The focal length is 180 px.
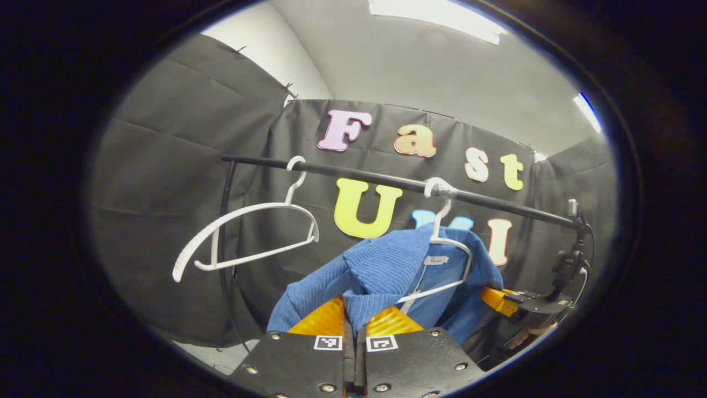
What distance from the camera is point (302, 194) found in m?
0.929

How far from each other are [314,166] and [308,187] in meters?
0.648

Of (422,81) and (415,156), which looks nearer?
(415,156)

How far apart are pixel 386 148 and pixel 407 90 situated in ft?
6.618

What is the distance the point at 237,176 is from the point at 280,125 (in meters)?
0.497

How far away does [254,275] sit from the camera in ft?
2.748

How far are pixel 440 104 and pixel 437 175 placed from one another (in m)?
2.120

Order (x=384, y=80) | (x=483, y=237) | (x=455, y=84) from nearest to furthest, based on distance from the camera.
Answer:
(x=483, y=237), (x=455, y=84), (x=384, y=80)

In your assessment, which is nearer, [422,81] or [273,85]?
[273,85]

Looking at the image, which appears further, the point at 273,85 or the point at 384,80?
the point at 384,80

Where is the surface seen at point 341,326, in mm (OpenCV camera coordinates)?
(-7, 85, 81)

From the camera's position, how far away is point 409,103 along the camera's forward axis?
2335 millimetres

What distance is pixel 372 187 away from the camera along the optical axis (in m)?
0.928

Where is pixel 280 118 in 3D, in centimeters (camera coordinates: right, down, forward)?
(-52.5, -69.3, 107.0)

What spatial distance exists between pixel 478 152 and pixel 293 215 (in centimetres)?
123.7

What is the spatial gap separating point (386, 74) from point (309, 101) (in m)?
1.701

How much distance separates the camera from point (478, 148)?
91.7cm

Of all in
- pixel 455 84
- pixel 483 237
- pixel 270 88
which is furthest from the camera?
pixel 455 84

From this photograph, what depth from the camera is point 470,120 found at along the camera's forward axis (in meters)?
2.126

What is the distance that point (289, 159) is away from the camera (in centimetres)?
101.2

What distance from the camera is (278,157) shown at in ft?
3.320

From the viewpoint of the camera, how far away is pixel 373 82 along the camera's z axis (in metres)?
2.116

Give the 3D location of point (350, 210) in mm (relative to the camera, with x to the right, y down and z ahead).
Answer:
(-12, 48, 906)
